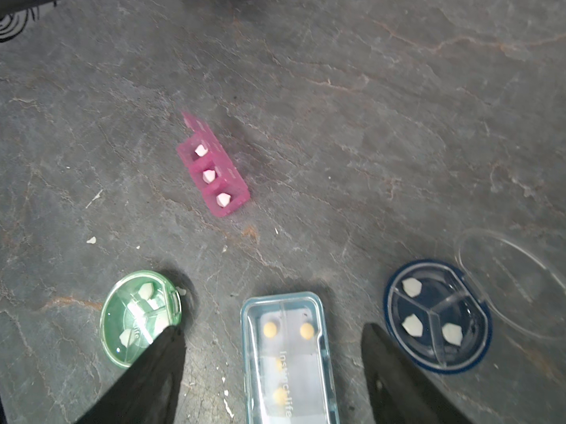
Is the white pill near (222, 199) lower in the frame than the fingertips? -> no
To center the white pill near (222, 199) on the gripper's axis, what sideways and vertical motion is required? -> 51 mm to the left, 42 mm down
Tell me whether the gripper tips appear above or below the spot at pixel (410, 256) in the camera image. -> below
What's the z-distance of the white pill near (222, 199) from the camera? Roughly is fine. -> 265 mm
